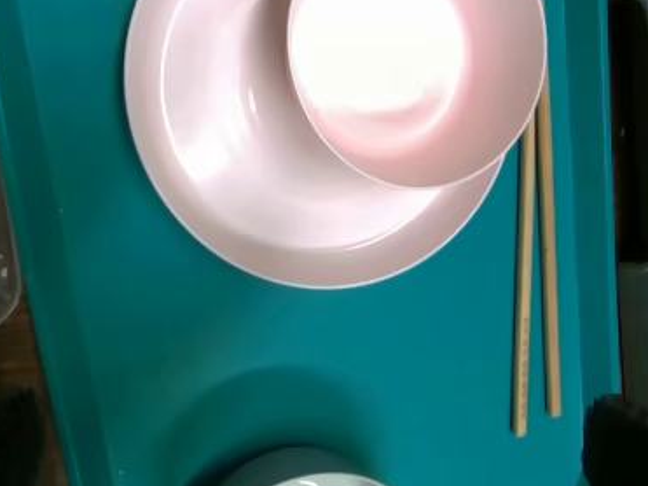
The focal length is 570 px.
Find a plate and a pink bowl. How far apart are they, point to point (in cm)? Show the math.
Plate: at (317, 228), depth ≈ 27.7 cm
Pink bowl: at (416, 35), depth ≈ 27.9 cm
Difference in the image plane ≈ 10.7 cm
Depth difference = 27.9 - 27.7 = 0.2 cm
Distance = √(difference in the image plane² + depth difference²) = √(10.7² + 0.2²) = 10.7 cm
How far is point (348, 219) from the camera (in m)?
0.282
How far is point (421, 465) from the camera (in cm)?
31.9
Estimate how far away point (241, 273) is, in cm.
27.6
